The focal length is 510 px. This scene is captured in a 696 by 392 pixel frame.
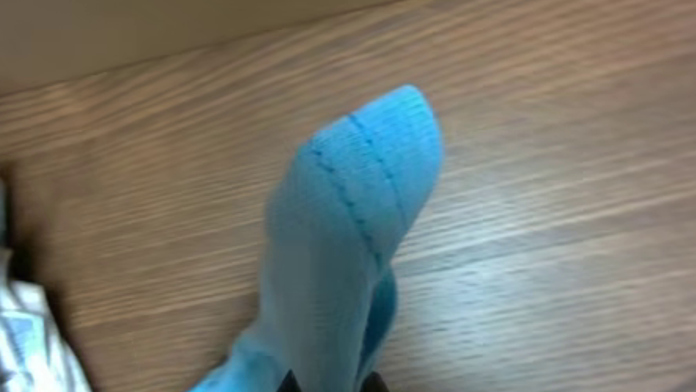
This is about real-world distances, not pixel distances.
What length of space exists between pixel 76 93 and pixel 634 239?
0.362m

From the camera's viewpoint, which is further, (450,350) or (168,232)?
(168,232)

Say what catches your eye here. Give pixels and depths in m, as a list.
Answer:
- shirt (348,212): 0.087 m

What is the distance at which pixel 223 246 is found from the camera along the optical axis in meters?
0.312

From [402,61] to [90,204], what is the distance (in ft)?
0.720

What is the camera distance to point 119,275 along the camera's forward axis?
12.33 inches

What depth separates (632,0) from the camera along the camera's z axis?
320mm

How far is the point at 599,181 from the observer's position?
303mm

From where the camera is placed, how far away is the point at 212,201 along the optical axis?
31.7 cm

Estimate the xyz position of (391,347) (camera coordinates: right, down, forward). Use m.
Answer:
(0.025, 0.088, 0.294)

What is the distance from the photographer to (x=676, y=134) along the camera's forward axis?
0.304 metres

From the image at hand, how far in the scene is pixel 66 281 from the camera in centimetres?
31.5

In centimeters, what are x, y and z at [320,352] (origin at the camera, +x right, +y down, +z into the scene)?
(-0.5, 2.6, 8.4)

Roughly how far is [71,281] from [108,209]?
51 millimetres

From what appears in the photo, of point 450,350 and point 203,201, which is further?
point 203,201

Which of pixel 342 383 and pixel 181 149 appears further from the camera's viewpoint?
pixel 181 149

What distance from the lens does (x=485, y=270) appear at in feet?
0.978

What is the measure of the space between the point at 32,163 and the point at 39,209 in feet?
0.104
